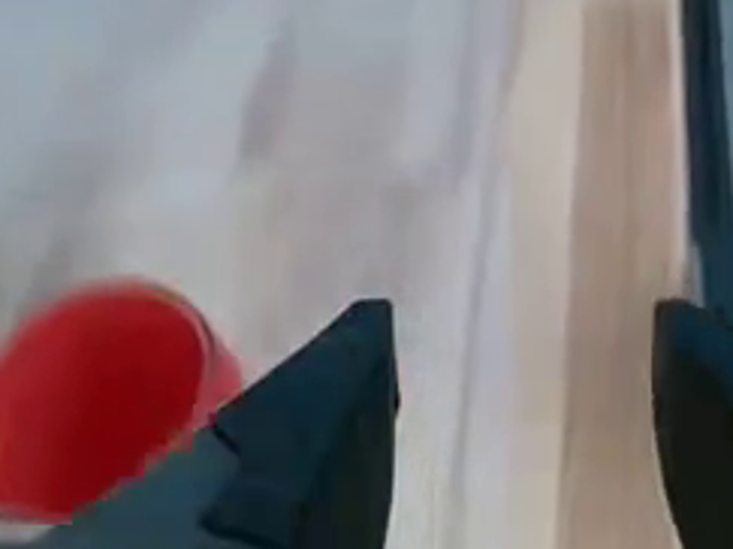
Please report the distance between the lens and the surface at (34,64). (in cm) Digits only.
58.3
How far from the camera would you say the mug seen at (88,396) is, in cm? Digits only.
37.8
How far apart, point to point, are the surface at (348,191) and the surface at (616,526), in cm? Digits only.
20.4
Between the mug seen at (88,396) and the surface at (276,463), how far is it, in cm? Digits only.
32.4
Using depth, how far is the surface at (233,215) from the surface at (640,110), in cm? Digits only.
20.8
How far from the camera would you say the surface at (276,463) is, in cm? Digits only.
7.0
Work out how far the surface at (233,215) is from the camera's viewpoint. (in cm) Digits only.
49.1
